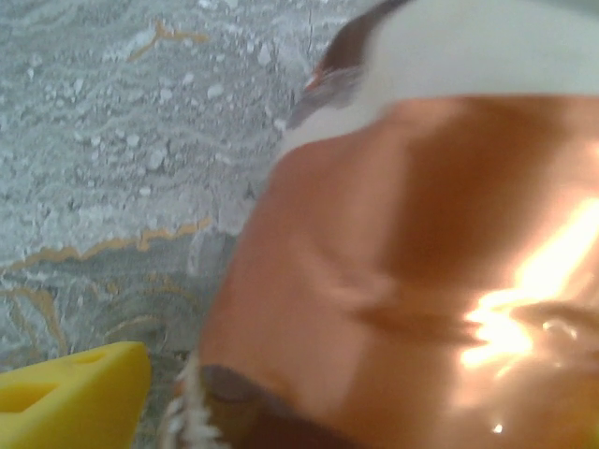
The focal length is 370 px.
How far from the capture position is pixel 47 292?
3.73 inches

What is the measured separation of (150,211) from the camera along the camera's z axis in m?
0.094

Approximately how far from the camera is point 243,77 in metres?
0.094

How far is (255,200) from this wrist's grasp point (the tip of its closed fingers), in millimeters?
43

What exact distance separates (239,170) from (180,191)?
16 mm

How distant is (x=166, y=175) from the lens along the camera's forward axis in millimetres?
94

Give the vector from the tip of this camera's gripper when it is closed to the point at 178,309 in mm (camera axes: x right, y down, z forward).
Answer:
(-34, -13, 2)

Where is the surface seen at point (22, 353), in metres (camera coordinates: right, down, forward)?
(-0.074, 0.034, 0.095)

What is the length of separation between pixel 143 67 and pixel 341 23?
5.2cm

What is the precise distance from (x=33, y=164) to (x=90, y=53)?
3.2 cm

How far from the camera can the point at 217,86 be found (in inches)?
3.68

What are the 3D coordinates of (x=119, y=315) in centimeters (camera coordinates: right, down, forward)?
(-4.8, 2.4, 9.5)

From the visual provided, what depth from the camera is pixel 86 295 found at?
0.311ft

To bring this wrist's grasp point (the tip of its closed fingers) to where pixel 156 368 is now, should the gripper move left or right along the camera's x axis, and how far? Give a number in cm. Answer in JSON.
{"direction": "left", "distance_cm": 4.0}

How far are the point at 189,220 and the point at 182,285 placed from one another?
1.7 centimetres

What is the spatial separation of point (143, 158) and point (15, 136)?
0.110 ft

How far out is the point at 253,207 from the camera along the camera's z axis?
94mm

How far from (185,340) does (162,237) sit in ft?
0.091

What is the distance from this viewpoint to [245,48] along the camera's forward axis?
93 mm

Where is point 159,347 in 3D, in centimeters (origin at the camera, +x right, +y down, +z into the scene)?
(-3.8, 3.2, 9.5)

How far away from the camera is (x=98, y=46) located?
93mm
